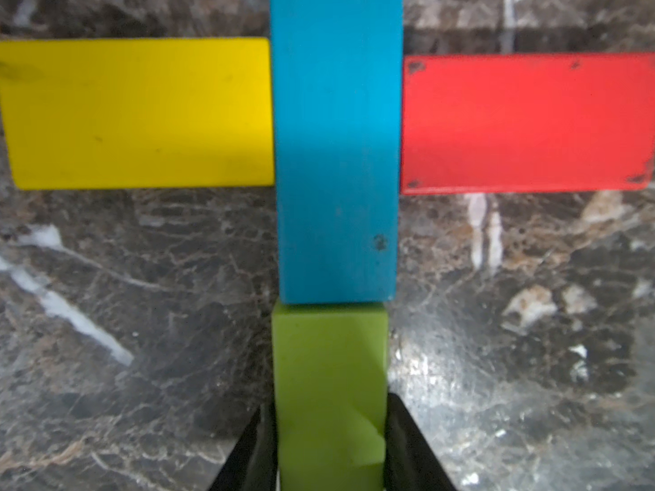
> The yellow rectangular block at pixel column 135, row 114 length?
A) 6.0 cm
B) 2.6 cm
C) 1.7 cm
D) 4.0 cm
A)
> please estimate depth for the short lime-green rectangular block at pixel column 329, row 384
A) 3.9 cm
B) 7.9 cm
B)
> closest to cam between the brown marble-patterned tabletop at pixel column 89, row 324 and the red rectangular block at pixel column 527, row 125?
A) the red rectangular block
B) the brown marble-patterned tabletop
A)
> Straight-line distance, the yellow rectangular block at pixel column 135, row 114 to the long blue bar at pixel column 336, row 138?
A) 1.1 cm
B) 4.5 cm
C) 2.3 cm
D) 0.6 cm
B)
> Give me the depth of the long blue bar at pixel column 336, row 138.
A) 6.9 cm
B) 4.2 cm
A)
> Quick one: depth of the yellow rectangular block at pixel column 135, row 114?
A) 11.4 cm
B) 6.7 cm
B)
